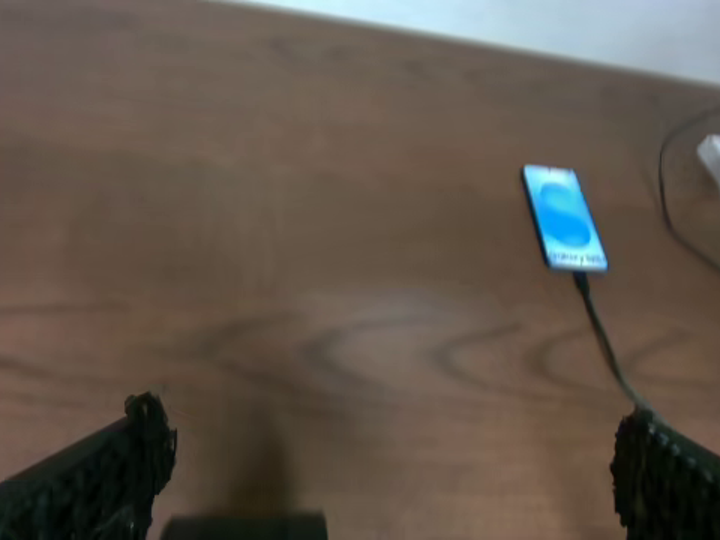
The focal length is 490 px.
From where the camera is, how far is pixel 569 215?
56.3 centimetres

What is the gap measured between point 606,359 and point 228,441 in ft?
1.16

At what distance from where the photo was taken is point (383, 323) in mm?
450

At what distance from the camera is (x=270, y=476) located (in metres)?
0.36

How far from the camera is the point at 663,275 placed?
54.2 cm

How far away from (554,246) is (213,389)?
0.38 m

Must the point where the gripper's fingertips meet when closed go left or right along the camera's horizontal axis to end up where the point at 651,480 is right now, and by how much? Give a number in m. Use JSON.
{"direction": "right", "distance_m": 0.047}

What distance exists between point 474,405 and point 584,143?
1.487 ft

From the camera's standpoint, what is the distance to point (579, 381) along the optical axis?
0.44 meters

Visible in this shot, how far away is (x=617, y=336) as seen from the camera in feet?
1.57

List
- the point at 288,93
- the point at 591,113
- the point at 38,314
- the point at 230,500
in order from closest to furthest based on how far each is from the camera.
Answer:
the point at 230,500 → the point at 38,314 → the point at 288,93 → the point at 591,113

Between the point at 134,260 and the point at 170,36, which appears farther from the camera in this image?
the point at 170,36

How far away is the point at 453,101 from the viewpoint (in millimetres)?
683

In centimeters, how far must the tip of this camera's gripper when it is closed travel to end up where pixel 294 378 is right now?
32.2

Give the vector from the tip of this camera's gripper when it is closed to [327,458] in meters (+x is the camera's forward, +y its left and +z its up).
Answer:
(0.277, 0.029, -0.109)

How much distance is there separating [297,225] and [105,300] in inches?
7.30

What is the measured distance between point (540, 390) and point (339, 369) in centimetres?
18.3

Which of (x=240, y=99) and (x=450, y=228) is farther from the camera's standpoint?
(x=240, y=99)

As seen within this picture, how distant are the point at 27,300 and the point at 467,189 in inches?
17.67

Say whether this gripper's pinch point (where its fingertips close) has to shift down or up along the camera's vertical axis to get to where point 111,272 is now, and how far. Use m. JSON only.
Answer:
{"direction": "up", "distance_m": 0.032}

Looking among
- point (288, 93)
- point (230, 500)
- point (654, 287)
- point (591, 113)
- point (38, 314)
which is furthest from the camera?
point (591, 113)

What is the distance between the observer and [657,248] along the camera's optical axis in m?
0.57

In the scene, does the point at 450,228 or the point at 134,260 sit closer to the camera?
the point at 134,260

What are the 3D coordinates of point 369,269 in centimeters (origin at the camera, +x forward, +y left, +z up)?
(48.4, -1.1, 0.1)

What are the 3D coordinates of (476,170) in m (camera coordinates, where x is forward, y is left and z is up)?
(0.601, -0.146, 0.124)

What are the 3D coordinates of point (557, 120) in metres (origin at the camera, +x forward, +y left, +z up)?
(0.697, -0.290, 0.219)

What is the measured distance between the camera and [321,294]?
0.46 metres
